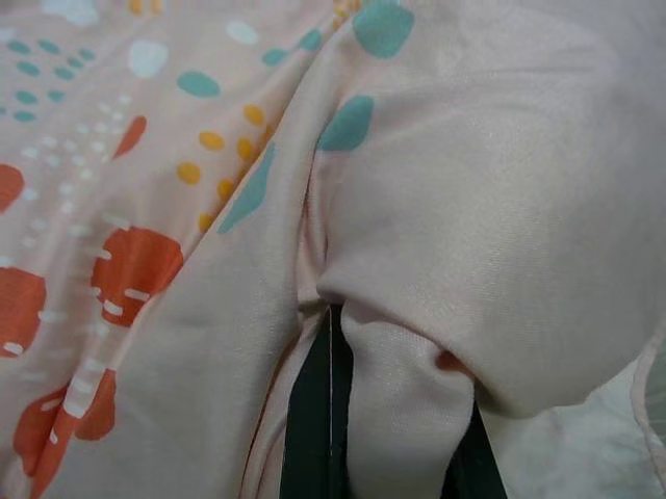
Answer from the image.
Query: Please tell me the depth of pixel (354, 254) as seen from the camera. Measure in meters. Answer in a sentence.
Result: Pixel (354, 254) lies at roughly 0.081 meters from the camera.
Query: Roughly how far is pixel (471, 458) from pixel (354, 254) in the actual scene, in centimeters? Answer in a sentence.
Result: The Euclidean distance from pixel (471, 458) to pixel (354, 254) measures 3.9 centimeters.
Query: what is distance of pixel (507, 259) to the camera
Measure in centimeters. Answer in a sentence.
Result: Looking through the camera, pixel (507, 259) is about 6.8 centimeters away.
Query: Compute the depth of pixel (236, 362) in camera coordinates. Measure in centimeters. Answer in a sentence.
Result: The distance between the lens and pixel (236, 362) is 9.2 centimeters.
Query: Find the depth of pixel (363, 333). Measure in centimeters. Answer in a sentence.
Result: The range from the camera to pixel (363, 333) is 7.0 centimeters.
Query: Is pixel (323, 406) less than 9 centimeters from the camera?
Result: Yes.
